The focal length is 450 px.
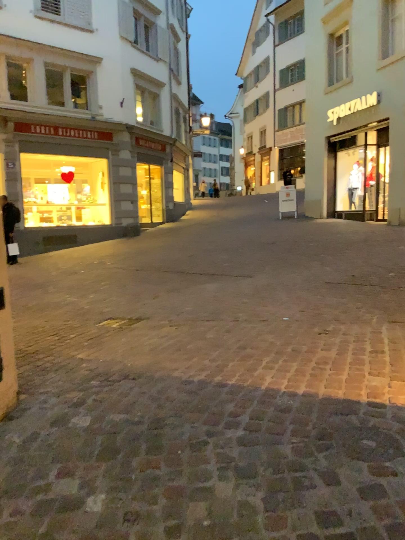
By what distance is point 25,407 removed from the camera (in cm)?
266

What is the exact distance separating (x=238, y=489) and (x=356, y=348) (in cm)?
183

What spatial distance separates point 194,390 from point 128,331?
1692mm

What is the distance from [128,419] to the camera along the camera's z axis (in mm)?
2424

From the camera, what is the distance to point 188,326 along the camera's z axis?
14.2 ft

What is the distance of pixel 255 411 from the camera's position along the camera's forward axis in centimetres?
241

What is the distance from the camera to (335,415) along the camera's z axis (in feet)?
7.54

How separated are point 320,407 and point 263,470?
2.10 ft

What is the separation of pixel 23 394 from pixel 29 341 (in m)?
1.39

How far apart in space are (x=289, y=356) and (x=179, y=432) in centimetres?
125

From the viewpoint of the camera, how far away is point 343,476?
1.83m

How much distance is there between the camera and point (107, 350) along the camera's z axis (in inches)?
147

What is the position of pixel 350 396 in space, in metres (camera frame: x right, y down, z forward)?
(0.83, 0.74, 2.51)

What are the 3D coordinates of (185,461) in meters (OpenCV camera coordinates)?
(-0.07, 0.88, 2.00)

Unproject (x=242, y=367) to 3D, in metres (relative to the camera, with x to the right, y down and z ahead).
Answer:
(0.28, 0.71, 3.08)

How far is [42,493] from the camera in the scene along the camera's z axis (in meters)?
1.85

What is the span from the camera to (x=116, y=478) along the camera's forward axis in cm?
192
